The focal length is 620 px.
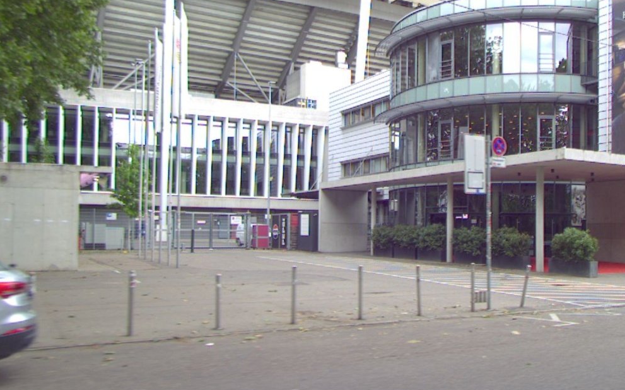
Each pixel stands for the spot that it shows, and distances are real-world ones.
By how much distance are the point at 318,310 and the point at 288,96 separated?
65.7 metres

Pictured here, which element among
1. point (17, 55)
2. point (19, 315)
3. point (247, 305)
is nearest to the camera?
point (19, 315)

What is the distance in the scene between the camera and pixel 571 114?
35286mm

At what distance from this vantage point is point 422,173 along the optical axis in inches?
1247

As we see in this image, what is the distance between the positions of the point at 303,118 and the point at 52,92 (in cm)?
4335

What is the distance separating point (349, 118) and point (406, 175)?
25808 mm

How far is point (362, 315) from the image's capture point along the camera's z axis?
38.7ft

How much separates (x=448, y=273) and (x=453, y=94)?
15858mm

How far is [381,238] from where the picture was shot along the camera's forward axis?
115ft

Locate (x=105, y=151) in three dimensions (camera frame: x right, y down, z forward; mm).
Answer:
(-19881, -4021, 61714)

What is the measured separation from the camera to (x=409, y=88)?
125 ft

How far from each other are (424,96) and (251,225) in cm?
1604

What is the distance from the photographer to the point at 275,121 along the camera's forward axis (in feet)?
222

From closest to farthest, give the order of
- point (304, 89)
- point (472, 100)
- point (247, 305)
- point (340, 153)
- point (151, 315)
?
point (151, 315), point (247, 305), point (472, 100), point (340, 153), point (304, 89)

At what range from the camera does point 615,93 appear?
3164 centimetres

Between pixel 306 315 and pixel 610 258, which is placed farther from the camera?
pixel 610 258

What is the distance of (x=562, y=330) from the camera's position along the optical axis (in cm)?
957

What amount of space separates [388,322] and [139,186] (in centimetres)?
2244

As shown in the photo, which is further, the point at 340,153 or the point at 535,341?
the point at 340,153

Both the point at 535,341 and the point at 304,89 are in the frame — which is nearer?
the point at 535,341

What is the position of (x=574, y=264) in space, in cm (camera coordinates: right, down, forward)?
(1002, 254, 2303)

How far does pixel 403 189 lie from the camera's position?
38.4m

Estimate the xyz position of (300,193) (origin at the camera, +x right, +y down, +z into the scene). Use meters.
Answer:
(-1.04, -0.10, 58.74)
